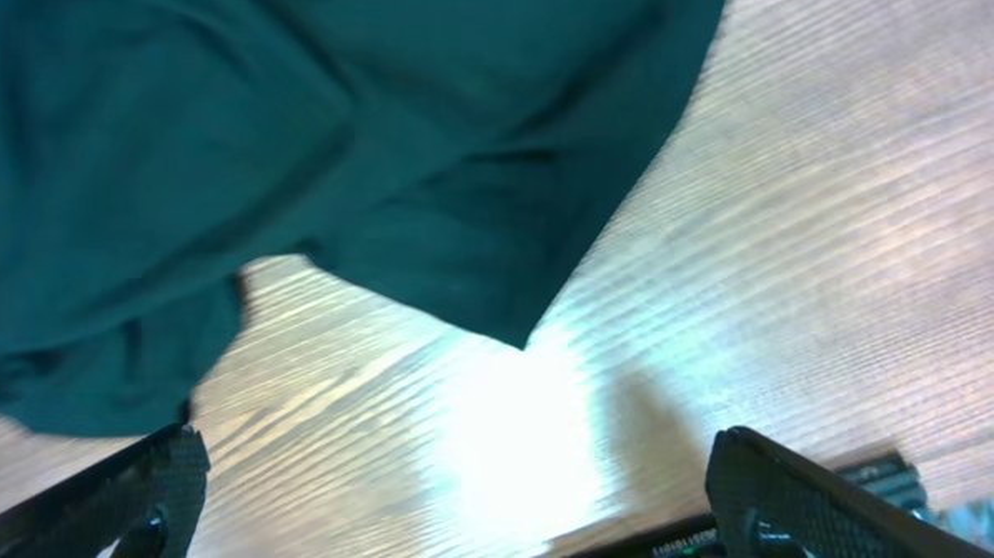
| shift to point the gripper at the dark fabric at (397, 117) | 35 millimeters to the left / 16 millimeters up. |
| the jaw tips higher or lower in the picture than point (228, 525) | Higher. |
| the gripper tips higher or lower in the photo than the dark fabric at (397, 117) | Lower. |
